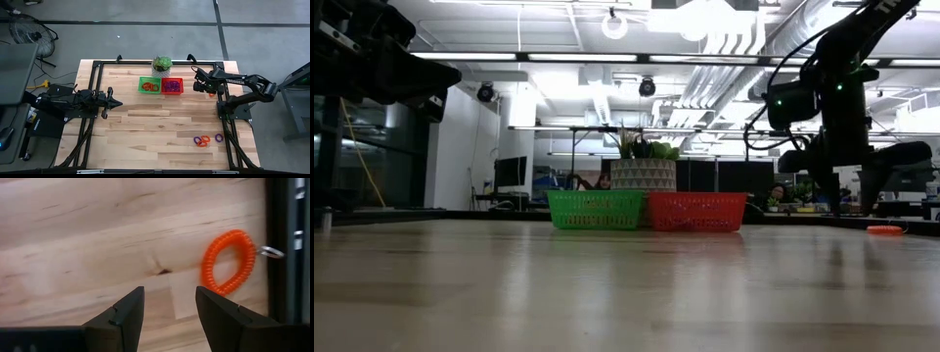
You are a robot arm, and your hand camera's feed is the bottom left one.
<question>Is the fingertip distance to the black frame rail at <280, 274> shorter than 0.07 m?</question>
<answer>No</answer>
